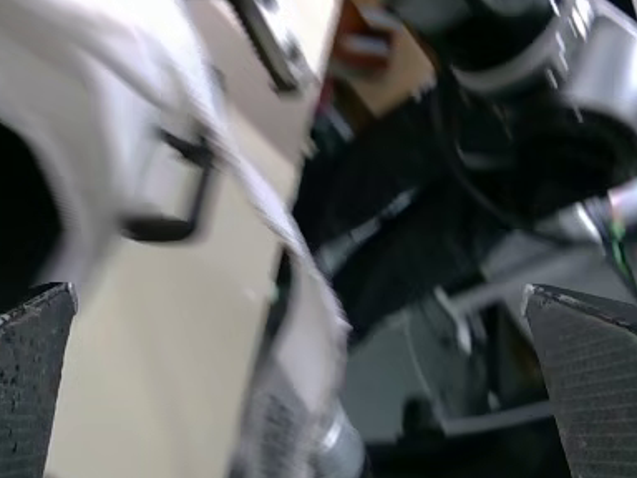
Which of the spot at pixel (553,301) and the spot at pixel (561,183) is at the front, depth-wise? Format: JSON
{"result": "spot at pixel (553,301)"}

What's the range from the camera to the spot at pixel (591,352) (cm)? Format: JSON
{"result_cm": 8.9}

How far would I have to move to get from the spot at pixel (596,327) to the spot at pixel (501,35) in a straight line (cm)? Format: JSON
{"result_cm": 22.6}

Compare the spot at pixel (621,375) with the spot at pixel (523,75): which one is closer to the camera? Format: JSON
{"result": "spot at pixel (621,375)"}

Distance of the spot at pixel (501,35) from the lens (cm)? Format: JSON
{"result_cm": 28.8}

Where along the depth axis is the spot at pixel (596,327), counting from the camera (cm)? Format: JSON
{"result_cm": 8.8}

